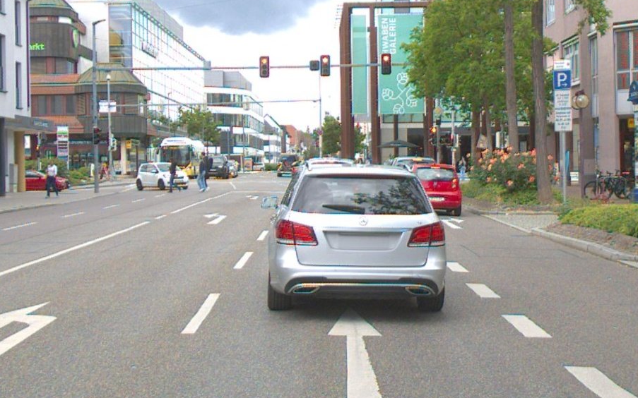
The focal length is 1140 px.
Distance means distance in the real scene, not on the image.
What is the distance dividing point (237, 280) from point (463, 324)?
4586 mm

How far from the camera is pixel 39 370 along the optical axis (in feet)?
27.4

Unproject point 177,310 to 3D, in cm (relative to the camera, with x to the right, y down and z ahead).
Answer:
(-144, 109, 1178)

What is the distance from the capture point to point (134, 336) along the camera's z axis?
10022 millimetres

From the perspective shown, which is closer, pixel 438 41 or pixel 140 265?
pixel 140 265

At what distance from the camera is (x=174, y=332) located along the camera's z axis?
1029 cm

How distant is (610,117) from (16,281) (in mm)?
41453

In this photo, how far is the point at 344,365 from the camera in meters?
8.80

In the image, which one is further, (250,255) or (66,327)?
(250,255)

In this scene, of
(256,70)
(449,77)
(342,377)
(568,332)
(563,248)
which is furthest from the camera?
(256,70)

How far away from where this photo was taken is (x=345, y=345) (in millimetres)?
9738

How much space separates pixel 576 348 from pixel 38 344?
14.7 feet

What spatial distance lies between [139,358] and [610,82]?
45.8m

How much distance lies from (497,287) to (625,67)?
39661 millimetres

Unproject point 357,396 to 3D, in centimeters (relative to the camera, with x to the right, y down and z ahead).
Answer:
(25, 125, 760)

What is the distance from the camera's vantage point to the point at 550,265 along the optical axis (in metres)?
17.2

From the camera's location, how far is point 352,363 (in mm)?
8841

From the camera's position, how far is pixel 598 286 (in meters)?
14.6

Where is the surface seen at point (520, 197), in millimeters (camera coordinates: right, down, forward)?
(6562, -31, 36919)

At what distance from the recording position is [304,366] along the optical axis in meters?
8.56

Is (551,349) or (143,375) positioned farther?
(551,349)

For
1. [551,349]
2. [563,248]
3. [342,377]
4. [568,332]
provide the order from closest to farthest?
1. [342,377]
2. [551,349]
3. [568,332]
4. [563,248]

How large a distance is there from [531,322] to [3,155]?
51.9 metres
